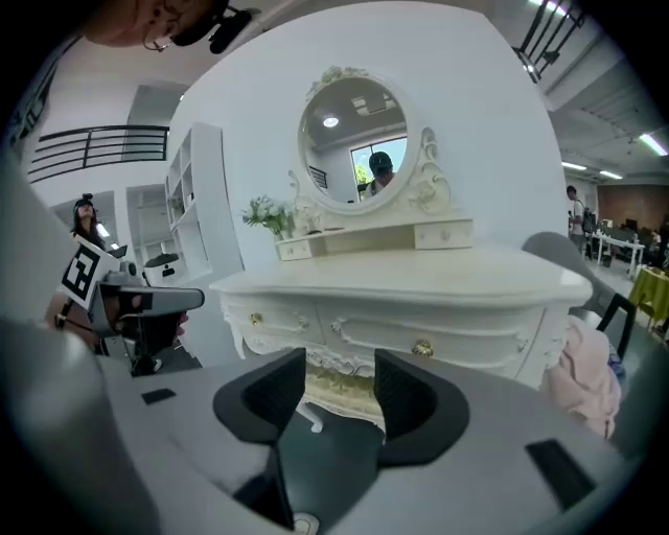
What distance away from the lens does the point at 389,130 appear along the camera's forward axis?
1.521 feet

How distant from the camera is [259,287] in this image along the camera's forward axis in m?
0.357

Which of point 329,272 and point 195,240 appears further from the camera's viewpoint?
point 195,240

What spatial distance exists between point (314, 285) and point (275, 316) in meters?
0.166

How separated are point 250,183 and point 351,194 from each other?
0.653m

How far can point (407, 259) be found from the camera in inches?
14.47

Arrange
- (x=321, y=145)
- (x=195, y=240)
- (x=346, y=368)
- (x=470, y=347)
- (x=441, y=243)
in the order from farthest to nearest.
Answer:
(x=195, y=240) → (x=321, y=145) → (x=441, y=243) → (x=346, y=368) → (x=470, y=347)

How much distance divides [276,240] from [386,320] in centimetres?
69.0

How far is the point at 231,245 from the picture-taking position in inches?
40.24

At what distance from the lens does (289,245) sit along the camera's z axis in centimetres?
64.3

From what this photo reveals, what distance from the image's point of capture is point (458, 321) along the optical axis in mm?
173

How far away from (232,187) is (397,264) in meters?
1.181

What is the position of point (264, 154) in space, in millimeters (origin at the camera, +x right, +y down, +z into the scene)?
(-393, -637, 692)

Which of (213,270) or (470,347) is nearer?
(470,347)

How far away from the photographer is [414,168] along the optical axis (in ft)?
1.492

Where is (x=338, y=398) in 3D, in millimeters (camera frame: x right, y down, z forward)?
(1, 359, 379)

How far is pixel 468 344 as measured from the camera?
6.75 inches

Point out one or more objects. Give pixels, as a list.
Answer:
- oval mirror (355, 136)
